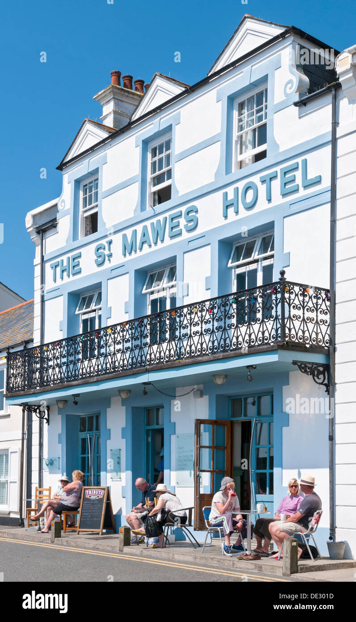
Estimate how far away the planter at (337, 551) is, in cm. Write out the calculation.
Opposite edges: (326, 543), (346, 543)
Physical size ~ 30.6 cm
Apparent size = 346 - 326 = 20 px
Focal length ~ 810 px
Depth = focal length * physical size / apparent size = 810 * 30.6 / 20 = 1239.3 cm
